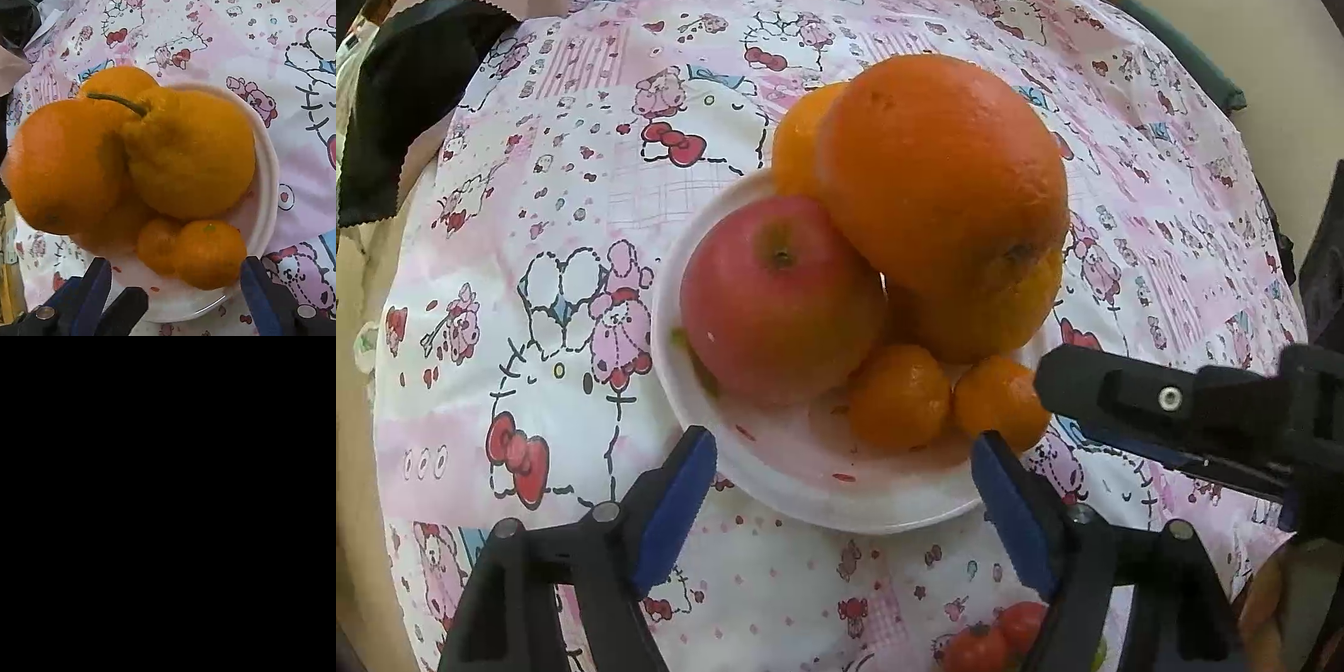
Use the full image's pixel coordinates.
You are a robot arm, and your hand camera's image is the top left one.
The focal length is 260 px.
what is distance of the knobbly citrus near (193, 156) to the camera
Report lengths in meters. 0.132m, roughly.
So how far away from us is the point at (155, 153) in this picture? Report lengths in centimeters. Close to 13.2cm.
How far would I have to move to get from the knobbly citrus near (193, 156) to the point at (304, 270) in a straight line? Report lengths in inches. ~3.9in
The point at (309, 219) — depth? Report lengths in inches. 5.8in or so.
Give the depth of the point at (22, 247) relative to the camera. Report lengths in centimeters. Roughly 35.3cm.
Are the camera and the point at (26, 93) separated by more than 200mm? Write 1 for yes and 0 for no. 1
